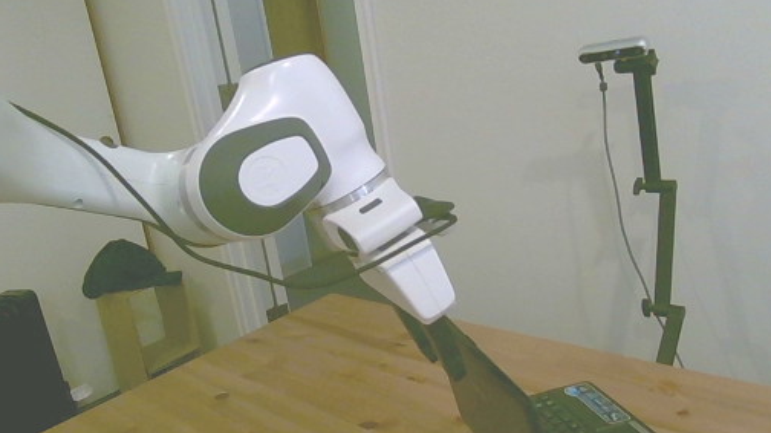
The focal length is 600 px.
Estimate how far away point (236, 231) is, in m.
0.481
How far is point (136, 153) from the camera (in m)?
0.541
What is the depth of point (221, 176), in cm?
46.3
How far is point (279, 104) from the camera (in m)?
0.507
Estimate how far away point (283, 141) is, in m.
0.485
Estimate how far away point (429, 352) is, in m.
0.677
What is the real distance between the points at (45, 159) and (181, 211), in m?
0.107
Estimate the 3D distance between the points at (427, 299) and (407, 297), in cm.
1.7
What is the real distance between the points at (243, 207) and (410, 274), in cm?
14.7
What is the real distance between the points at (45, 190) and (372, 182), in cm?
26.3
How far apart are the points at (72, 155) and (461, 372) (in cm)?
40.0
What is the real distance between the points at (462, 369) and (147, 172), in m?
0.351
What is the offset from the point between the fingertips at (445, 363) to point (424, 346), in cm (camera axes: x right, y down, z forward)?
-2.3, -1.3, 2.8
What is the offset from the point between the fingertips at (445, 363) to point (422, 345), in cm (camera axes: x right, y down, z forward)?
-2.5, -1.4, 2.7
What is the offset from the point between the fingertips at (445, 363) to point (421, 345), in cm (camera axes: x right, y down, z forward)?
-2.6, -1.5, 2.6
